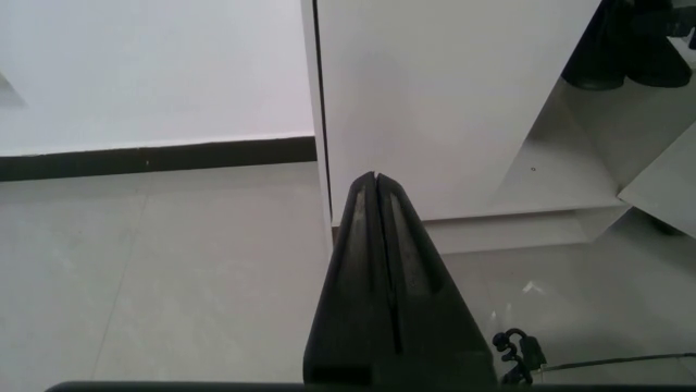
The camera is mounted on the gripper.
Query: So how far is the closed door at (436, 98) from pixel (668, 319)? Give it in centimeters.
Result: Around 51.9 centimeters.
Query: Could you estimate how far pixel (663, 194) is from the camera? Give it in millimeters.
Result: Around 445 millimeters.
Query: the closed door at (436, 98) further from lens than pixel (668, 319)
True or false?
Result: False.
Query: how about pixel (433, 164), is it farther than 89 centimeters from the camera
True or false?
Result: False.
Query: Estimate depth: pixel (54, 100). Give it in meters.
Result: Around 0.544 meters.
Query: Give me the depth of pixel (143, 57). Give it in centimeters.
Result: Around 50.7 centimeters.
